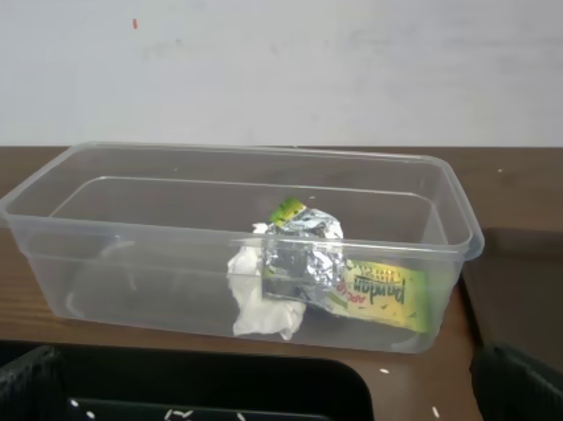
offset from gripper axis to the black tray at pixel (176,375) (cm; count right and up as positive) ... [-5.7, -13.3]
the crumpled wrapper at pixel (307,260) horizontal offset from tool tip (cm; use signs: + is right) ... 2.3
fingertips to the black tray at pixel (176,375) along approach axis (cm) ... 12.3
gripper approach distance the crumpled wrapper at pixel (307,260) (cm) ... 15.7
